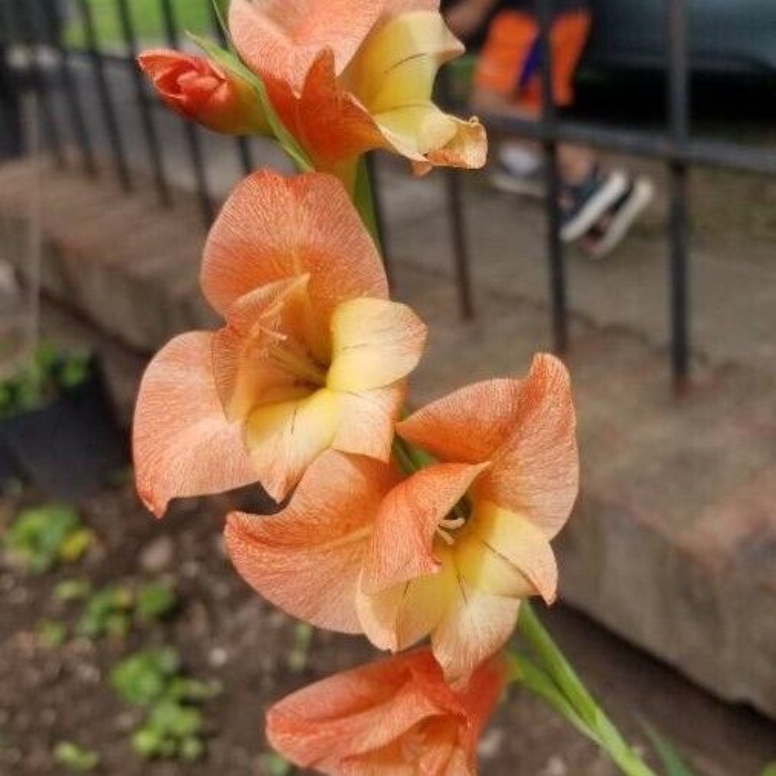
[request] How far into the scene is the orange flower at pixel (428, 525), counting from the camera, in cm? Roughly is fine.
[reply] Around 48 centimeters.
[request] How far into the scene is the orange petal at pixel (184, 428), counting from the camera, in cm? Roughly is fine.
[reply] Around 51 centimeters.
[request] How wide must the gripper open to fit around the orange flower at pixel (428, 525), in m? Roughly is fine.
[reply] I'd say 0.09 meters.
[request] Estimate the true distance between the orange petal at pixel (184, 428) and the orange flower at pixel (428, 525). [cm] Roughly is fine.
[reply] Approximately 8 centimeters.
